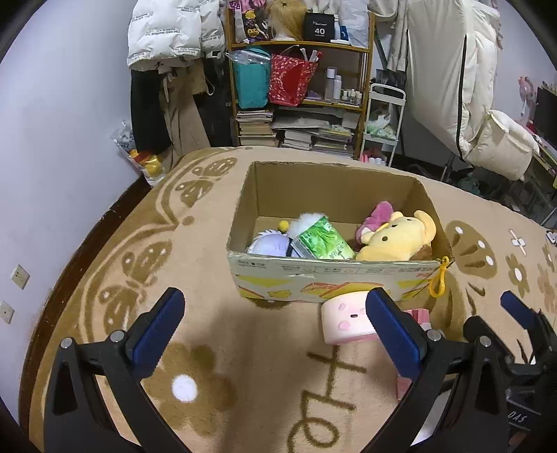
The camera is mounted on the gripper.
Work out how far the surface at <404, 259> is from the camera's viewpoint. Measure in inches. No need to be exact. around 8in
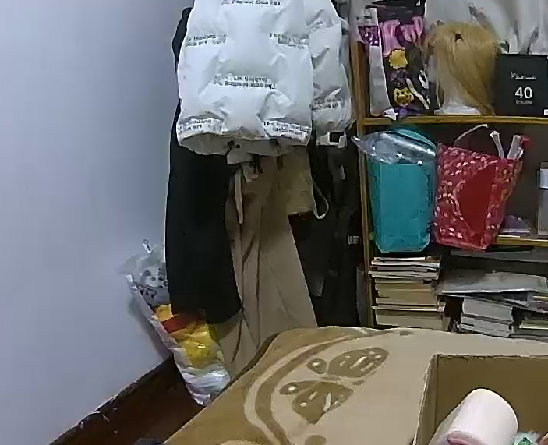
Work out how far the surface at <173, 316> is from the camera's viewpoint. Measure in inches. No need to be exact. around 51in
